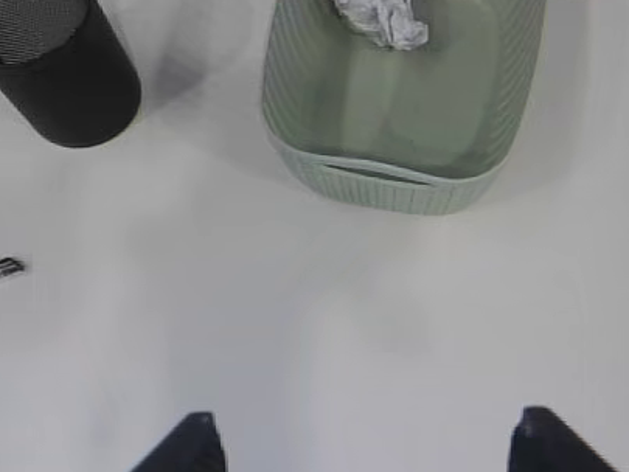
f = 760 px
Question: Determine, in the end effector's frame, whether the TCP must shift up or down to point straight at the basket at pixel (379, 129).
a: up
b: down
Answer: b

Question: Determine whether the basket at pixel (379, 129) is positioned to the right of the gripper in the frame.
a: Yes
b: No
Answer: a

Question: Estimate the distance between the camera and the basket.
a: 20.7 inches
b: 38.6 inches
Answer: a

